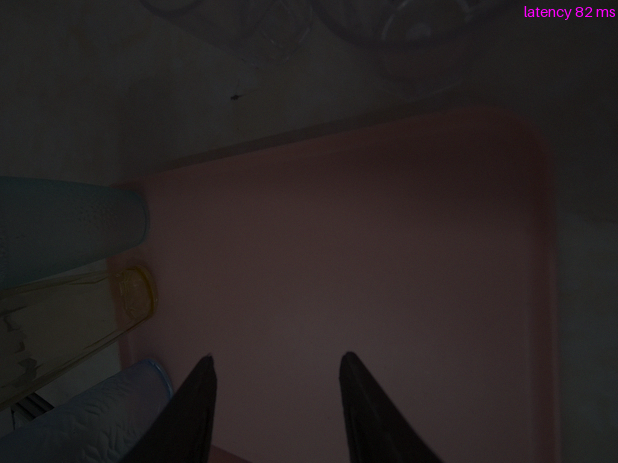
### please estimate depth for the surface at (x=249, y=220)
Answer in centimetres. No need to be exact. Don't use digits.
twenty-one centimetres

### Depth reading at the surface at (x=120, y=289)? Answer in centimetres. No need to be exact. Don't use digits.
twenty-five centimetres

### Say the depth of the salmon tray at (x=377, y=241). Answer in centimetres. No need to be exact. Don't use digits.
eighteen centimetres

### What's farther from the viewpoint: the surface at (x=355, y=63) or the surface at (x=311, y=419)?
the surface at (x=311, y=419)

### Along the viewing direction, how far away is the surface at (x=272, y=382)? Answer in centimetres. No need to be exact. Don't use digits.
twenty-three centimetres

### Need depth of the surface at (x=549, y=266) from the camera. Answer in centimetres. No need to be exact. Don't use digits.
fourteen centimetres

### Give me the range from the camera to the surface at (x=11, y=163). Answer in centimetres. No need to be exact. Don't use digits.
thirty-seven centimetres

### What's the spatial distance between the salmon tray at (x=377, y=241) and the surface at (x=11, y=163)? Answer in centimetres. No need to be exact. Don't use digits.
fifty-eight centimetres

